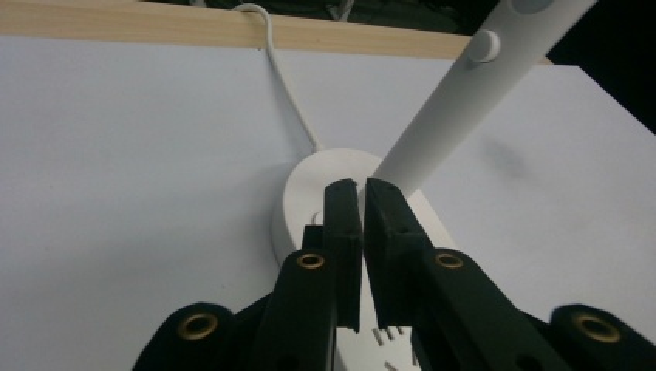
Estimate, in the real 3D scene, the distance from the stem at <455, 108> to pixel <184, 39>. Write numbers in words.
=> twenty-seven centimetres
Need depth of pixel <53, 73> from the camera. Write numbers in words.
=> twenty-one centimetres
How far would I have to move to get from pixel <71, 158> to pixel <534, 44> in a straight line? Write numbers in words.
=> twenty-two centimetres
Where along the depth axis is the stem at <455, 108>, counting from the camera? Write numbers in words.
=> twelve centimetres
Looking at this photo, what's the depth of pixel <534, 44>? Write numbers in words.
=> ten centimetres
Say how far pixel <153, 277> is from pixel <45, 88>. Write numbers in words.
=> fourteen centimetres
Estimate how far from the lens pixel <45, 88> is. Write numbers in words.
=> twenty centimetres
